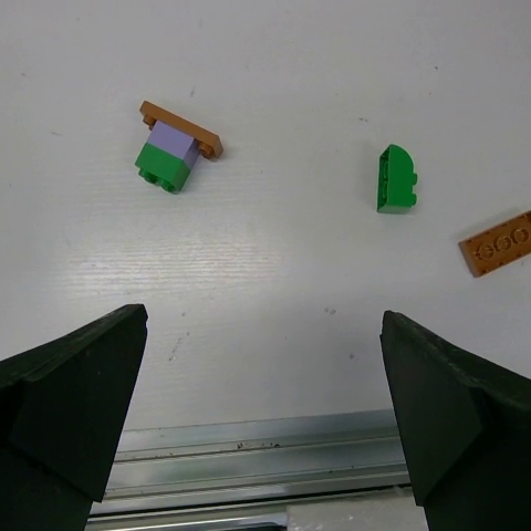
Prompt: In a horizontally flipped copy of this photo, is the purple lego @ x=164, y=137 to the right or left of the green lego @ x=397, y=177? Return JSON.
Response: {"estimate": "right"}

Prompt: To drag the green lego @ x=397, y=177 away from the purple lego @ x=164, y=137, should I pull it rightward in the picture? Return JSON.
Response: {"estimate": "yes"}

